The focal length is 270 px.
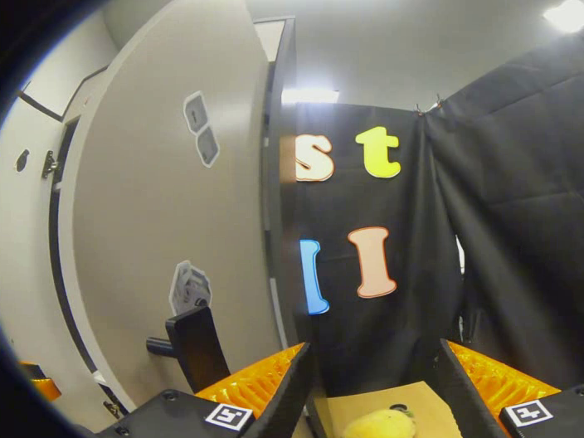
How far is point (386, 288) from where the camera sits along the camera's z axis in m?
0.97

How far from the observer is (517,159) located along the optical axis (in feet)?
1.84

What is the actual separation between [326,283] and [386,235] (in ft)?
1.08

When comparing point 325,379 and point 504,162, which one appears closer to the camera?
point 504,162

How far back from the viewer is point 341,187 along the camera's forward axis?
1024 millimetres

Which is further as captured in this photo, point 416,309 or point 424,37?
point 424,37

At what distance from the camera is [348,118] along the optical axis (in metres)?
1.11

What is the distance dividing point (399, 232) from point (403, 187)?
9.00 inches

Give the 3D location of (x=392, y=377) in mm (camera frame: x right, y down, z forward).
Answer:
(383, 786, 889)

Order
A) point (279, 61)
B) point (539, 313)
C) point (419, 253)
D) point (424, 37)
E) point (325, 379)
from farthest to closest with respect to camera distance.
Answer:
point (424, 37) > point (419, 253) > point (325, 379) > point (539, 313) > point (279, 61)

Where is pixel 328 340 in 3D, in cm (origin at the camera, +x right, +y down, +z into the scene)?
(11.3, 51.7, 89.3)

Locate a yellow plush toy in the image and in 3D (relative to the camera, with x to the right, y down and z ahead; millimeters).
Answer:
(379, 433), at (147, 560, 392)

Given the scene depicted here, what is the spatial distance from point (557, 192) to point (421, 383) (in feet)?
2.81

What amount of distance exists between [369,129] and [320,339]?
3.373 feet

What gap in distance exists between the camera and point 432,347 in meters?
0.85

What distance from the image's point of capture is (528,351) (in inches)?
17.36

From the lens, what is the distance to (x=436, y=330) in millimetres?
855

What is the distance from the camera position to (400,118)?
44.88 inches
